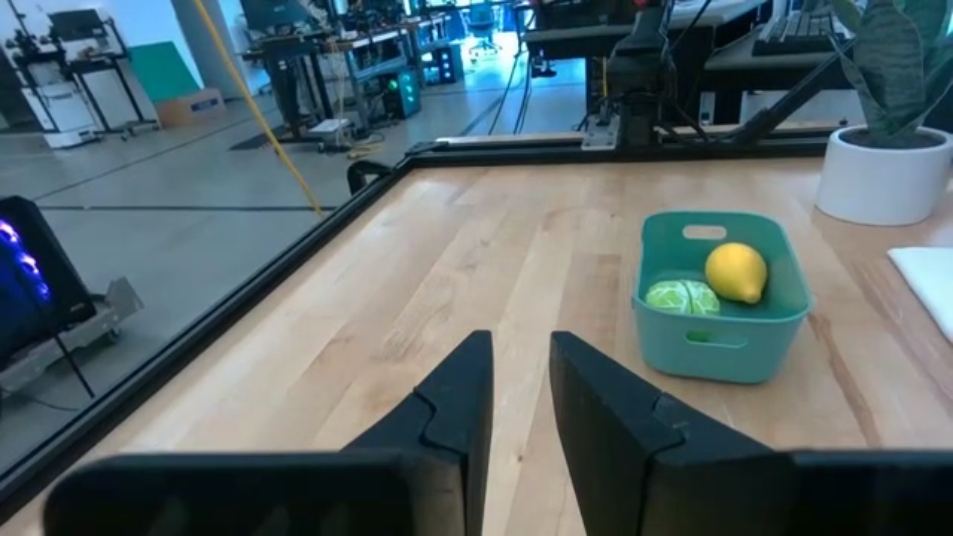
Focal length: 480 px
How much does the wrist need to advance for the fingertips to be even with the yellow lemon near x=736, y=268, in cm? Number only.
25.2

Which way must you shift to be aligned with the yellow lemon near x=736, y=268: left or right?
right

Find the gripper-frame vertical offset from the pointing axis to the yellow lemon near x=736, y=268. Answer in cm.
down 6.7

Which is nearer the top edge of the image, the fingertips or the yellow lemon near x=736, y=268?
the yellow lemon near x=736, y=268

